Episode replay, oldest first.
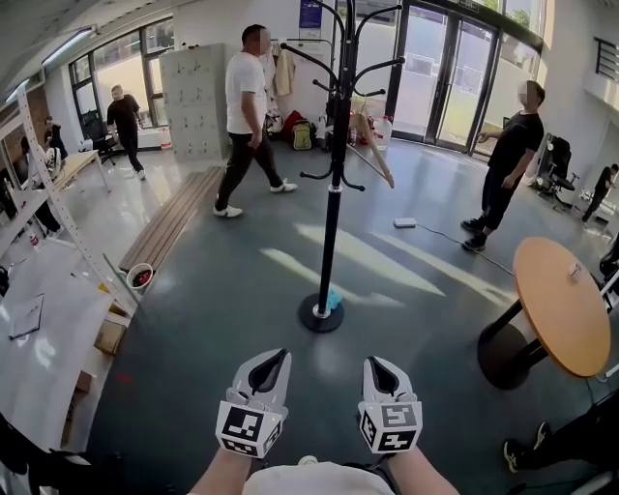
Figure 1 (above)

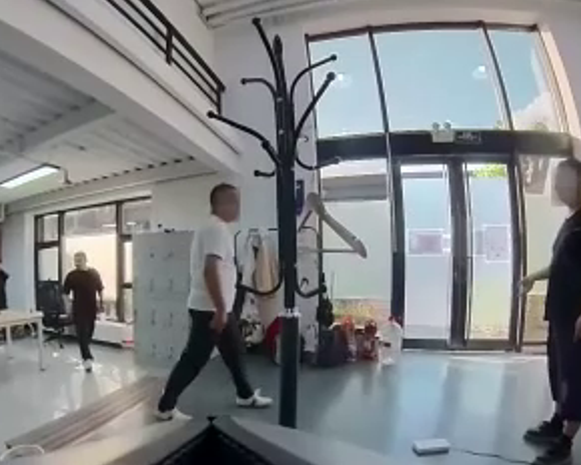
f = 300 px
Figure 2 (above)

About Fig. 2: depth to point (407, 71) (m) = 3.88
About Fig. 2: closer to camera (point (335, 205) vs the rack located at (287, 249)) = rack located at (287, 249)
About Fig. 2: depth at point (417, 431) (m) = 1.72
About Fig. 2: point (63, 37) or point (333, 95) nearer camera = point (63, 37)
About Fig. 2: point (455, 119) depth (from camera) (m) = 3.71
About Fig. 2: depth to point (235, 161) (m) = 3.87
